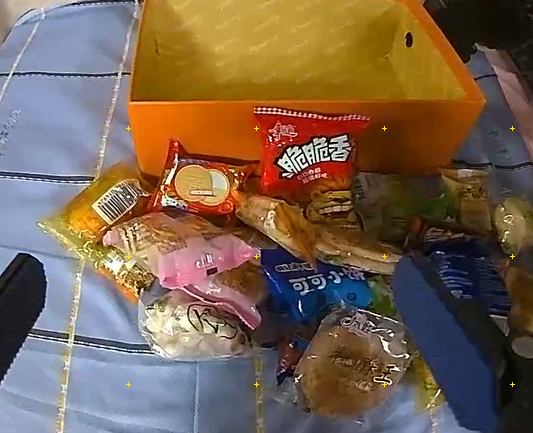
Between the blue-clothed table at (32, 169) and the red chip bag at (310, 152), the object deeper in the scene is the blue-clothed table.
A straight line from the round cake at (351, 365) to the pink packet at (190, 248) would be 15 centimeters long.
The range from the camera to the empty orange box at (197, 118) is 33 centimeters.
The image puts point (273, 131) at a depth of 33 centimeters.
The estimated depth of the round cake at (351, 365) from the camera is 29 centimeters.
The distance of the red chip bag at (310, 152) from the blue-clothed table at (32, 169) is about 29 centimeters.
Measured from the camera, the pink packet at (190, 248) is 29 centimeters away.
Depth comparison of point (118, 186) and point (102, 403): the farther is point (118, 186).
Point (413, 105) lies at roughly 34 centimeters from the camera.
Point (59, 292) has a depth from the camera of 33 centimeters.
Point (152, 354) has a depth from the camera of 32 centimeters.
